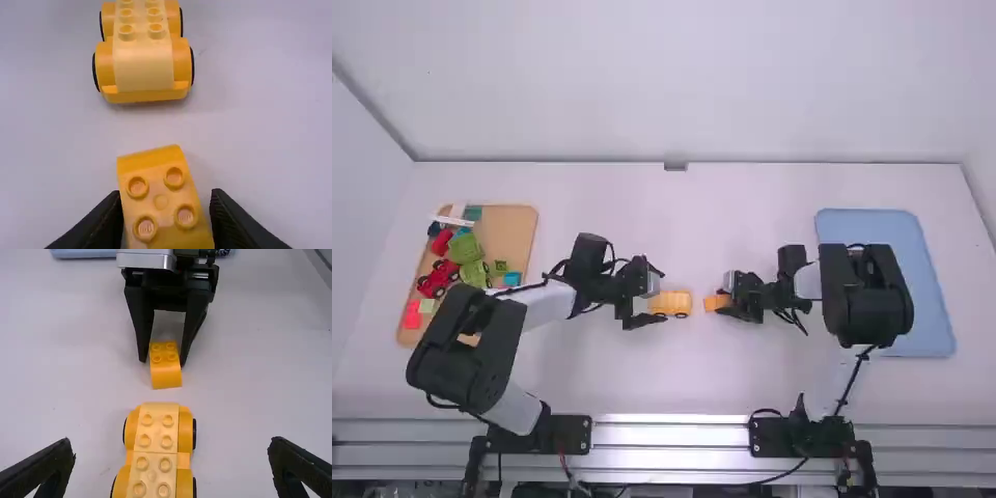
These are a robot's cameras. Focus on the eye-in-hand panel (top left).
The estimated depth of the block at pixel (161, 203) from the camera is 9 centimeters.
